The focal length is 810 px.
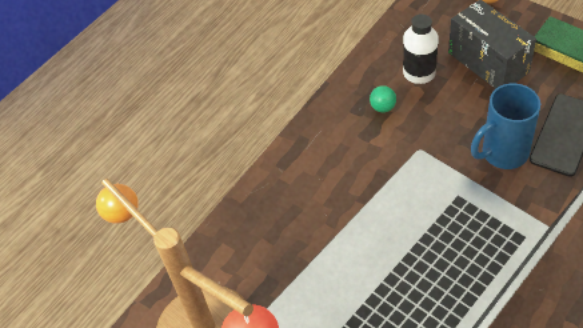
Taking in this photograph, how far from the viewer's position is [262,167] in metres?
1.174

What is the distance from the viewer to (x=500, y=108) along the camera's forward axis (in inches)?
44.15

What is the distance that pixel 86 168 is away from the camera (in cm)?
231.0

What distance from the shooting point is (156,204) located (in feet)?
7.268

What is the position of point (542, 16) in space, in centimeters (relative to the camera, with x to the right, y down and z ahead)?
(41.5, -24.6, 130.6)

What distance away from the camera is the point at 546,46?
4.049 ft

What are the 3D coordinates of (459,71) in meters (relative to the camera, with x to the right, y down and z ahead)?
(0.263, -0.146, 1.250)

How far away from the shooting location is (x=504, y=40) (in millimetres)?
1177

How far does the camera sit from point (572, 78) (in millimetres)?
1221

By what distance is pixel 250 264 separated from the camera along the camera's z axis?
1.080 metres

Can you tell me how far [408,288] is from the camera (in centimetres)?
102.0

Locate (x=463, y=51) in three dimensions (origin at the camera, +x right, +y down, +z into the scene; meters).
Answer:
(0.266, -0.176, 1.236)
